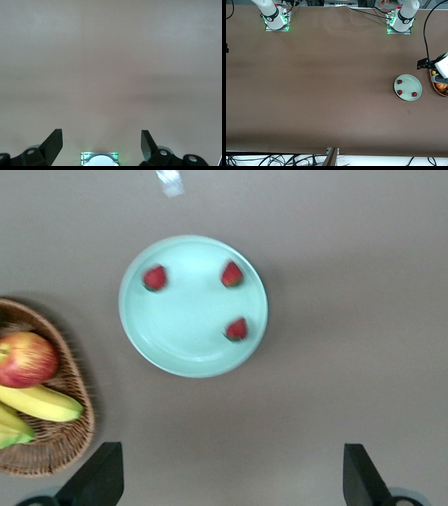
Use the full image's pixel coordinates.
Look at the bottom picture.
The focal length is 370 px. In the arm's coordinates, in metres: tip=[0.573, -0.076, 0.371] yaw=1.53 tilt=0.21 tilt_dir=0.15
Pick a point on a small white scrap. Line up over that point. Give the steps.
Small white scrap: pixel (169, 181)
Spot straight below the gripper: (239, 280)
Error right in the picture ≈ -0.086 m
Error up in the picture ≈ 0.129 m
Picture right, in the arm's axes = (cos(yaw), sin(yaw)) = (cos(1.53), sin(1.53)) = (0.041, 0.999)
Picture up, in the arm's axes = (-sin(yaw), cos(yaw)) = (-0.999, 0.041)
Move = error right × picture right + error up × picture up = -0.086 × (0.041, 0.999) + 0.129 × (-0.999, 0.041) = (-0.132, -0.081) m
New position = tip + move = (0.573, -0.076) + (-0.132, -0.081) = (0.441, -0.157) m
Distance to move = √((-0.132)² + (-0.081)²) = 0.155 m
Lined up before the move (within 0.02 m)? 0.155 ≥ 0.02, so no
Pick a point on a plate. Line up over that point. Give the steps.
Plate: pixel (188, 330)
Spot straight below the gripper: (239, 280)
Error right in the picture ≈ -0.075 m
Error up in the picture ≈ -0.074 m
Picture right, in the arm's axes = (cos(yaw), sin(yaw)) = (cos(1.53), sin(1.53)) = (0.041, 0.999)
Picture up, in the arm's axes = (-sin(yaw), cos(yaw)) = (-0.999, 0.041)
Move = error right × picture right + error up × picture up = -0.075 × (0.041, 0.999) + (-0.074) × (-0.999, 0.041) = (0.071, -0.078) m
New position = tip + move = (0.573, -0.076) + (0.071, -0.078) = (0.644, -0.154) m
Distance to move = √(0.071² + (-0.078)²) = 0.105 m
Lined up before the move (within 0.02 m)? 0.105 ≥ 0.02, so no
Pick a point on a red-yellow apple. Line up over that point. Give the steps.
Red-yellow apple: pixel (22, 360)
Spot straight below the gripper: (239, 280)
Error right in the picture ≈ -0.283 m
Error up in the picture ≈ -0.089 m
Picture right, in the arm's axes = (cos(yaw), sin(yaw)) = (cos(1.53), sin(1.53)) = (0.041, 0.999)
Picture up, in the arm's axes = (-sin(yaw), cos(yaw)) = (-0.999, 0.041)
Move = error right × picture right + error up × picture up = -0.283 × (0.041, 0.999) + (-0.089) × (-0.999, 0.041) = (0.077, -0.286) m
New position = tip + move = (0.573, -0.076) + (0.077, -0.286) = (0.650, -0.362) m
Distance to move = √(0.077² + (-0.286)²) = 0.296 m
Lined up before the move (within 0.02 m)? 0.296 ≥ 0.02, so no
